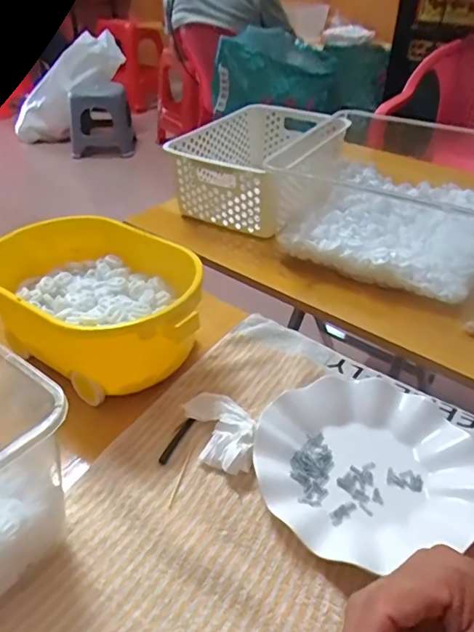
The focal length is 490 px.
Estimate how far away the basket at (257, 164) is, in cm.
83.4
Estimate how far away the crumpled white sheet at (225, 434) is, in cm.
44.1
